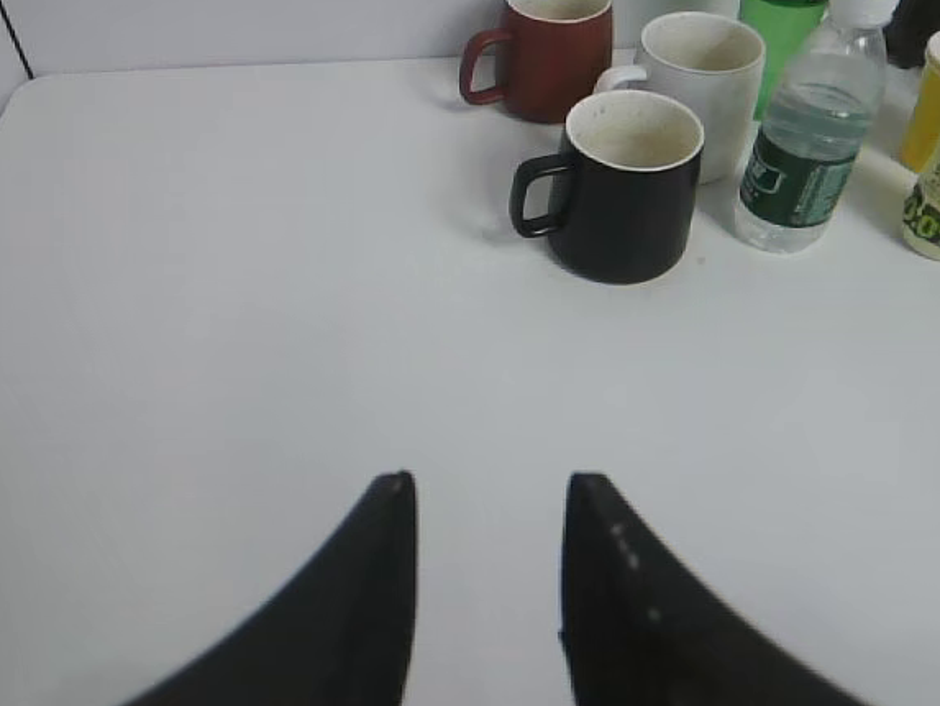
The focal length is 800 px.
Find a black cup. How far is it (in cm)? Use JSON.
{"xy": [620, 187], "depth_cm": 45.1}
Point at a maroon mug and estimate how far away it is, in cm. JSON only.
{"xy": [543, 40], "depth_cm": 57.3}
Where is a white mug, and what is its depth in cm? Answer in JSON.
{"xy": [699, 82], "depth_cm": 51.8}
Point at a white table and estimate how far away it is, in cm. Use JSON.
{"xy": [192, 312], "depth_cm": 48.1}
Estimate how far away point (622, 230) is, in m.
0.469
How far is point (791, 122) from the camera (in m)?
0.470
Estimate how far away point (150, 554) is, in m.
0.375
